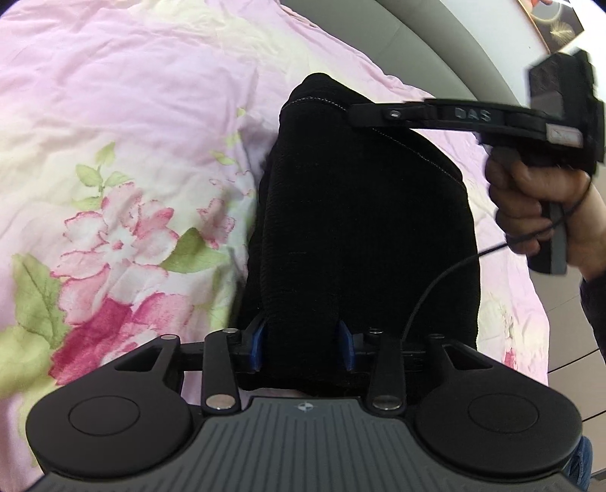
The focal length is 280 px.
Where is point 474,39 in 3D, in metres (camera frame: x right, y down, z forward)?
(0.821, -1.031, 0.883)

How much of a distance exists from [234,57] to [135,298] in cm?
35.8

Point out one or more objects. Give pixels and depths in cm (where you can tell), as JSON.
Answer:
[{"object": "black pants", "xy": [364, 227]}, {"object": "pink floral quilt", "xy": [114, 133], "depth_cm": 16.7}]

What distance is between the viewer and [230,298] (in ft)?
0.58

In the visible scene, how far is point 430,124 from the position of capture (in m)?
0.17

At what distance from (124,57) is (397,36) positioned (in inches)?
45.09

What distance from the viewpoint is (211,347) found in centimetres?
8.7

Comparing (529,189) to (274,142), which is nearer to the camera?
(529,189)

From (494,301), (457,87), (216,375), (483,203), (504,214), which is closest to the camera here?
(216,375)

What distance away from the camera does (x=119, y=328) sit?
12.0cm

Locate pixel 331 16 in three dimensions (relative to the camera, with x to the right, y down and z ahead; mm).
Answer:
(102, -948, 836)

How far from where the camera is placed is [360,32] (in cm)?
88.0

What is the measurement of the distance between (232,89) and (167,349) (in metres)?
0.30

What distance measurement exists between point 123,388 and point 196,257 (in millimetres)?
122

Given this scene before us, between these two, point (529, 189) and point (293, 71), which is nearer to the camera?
point (529, 189)

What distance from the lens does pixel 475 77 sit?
982 millimetres

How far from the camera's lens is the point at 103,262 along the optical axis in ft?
0.42

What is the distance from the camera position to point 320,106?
19.4 centimetres
